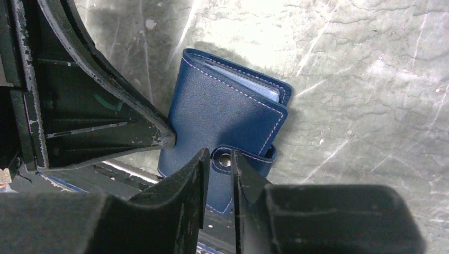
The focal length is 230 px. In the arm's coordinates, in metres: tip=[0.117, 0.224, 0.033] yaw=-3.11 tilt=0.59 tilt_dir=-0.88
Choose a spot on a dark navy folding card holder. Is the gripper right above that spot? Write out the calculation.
Dark navy folding card holder: pixel (228, 113)
Going straight down, the gripper lands at: (223, 150)
Error right in the picture ≈ 0.002 m
Error up in the picture ≈ 0.026 m
Picture right, in the arm's axes = (cos(yaw), sin(yaw)) = (cos(-3.11), sin(-3.11)) = (-1.000, -0.032)
Picture up, in the arm's axes = (-sin(yaw), cos(yaw)) = (0.032, -1.000)
Move = error right × picture right + error up × picture up = 0.002 × (-1.000, -0.032) + 0.026 × (0.032, -1.000) = (-0.001, -0.026) m
New position = tip + move = (0.117, 0.224) + (-0.001, -0.026) = (0.116, 0.198) m
Length of the move = √((-0.001)² + (-0.026)²) = 0.026 m
Lined up (within 0.02 m)? 0.026 ≥ 0.02, so no
